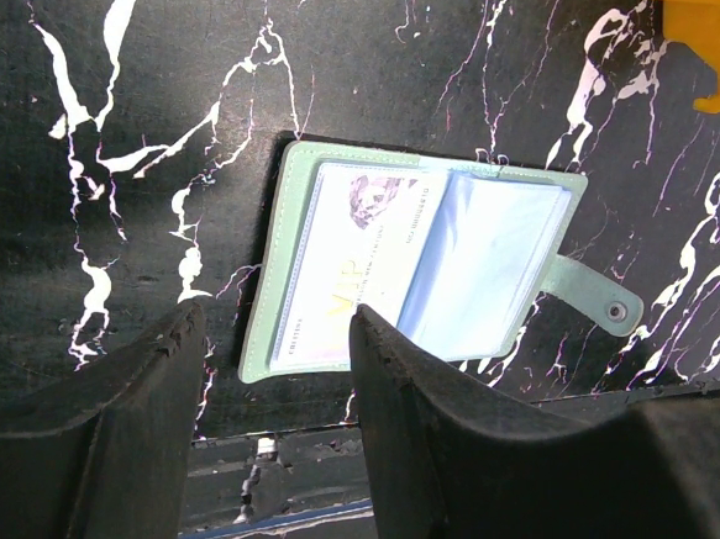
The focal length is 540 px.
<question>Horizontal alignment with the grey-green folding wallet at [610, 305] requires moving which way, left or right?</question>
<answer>right</answer>
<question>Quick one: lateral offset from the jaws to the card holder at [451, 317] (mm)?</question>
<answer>82 right</answer>
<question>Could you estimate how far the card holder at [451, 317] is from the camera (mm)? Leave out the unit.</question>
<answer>253</answer>
